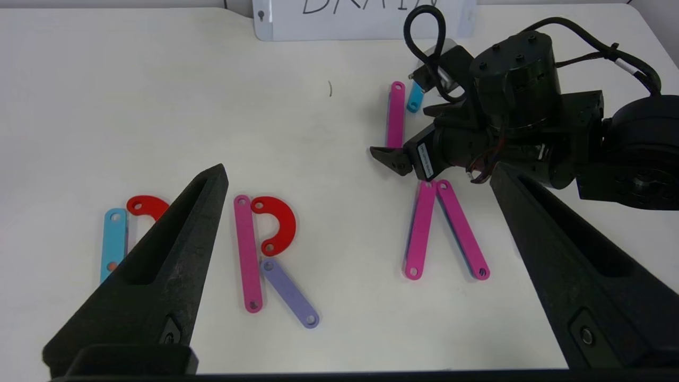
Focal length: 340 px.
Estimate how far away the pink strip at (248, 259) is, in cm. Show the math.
Physical size ≈ 12.9 cm
Opposite edges: (241, 195), (254, 312)
Size in the image = √((254 − 241)² + (312 − 195)²) = 118 px
Depth = focal length × physical size / size in the image = 340 × 12.9 / 118 = 37.2 cm
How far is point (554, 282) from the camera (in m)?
0.091
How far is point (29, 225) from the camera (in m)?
0.349
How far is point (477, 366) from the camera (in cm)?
36.6
